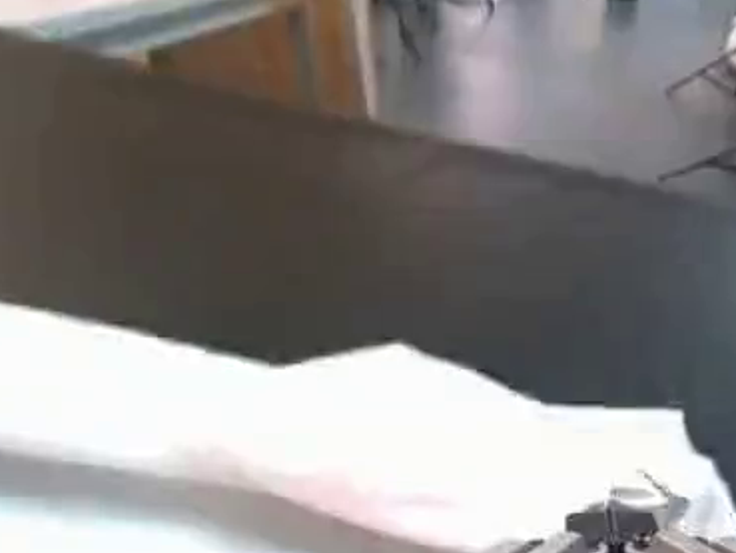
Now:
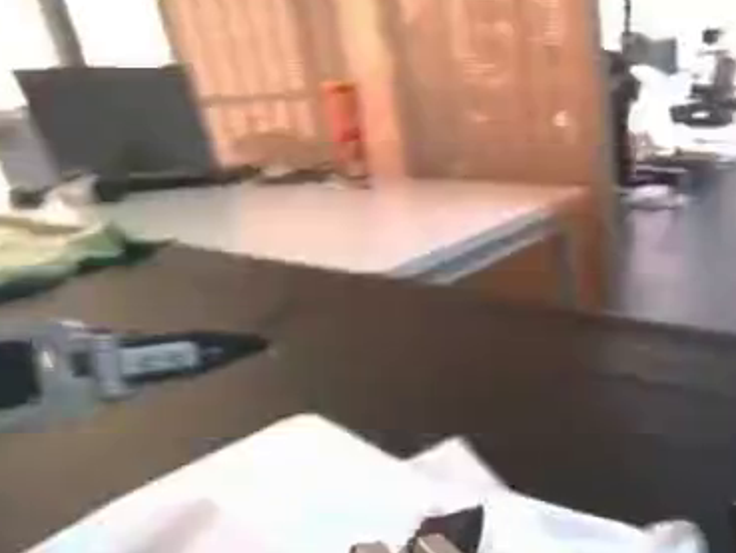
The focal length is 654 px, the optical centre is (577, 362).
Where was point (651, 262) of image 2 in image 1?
[457, 65]
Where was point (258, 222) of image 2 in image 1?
out of view
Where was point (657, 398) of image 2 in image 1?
[297, 192]
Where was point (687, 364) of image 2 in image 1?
[347, 158]
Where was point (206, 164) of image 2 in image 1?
out of view
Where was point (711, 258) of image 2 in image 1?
[519, 64]
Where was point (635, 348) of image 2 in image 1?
[299, 139]
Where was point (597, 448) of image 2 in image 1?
[208, 242]
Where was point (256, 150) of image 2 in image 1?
out of view
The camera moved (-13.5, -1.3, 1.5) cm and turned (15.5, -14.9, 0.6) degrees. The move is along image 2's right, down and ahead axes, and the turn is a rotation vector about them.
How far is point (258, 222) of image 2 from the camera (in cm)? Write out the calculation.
In image 1: out of view, so can't triangulate
Depth ≈ 119.9 cm
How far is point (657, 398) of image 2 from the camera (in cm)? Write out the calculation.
In image 1: (297, 192)
Lens distortion: small
With the camera's turn undone = (297, 192) rotated by (-15.5, 14.9, -0.6) degrees = (487, 381)
Disparity in x = 487 - 657 = -170 px
Pixels from centre = 487 - 577 = -90 px
Depth = (focal length · move right - pixels from centre · move ahead) / disparity = (654 · (-13.5) - (-90) · 1.5) / (-170) = (-8829 - (-135)) / (-170) = -8694 / (-170) = 51.1 cm
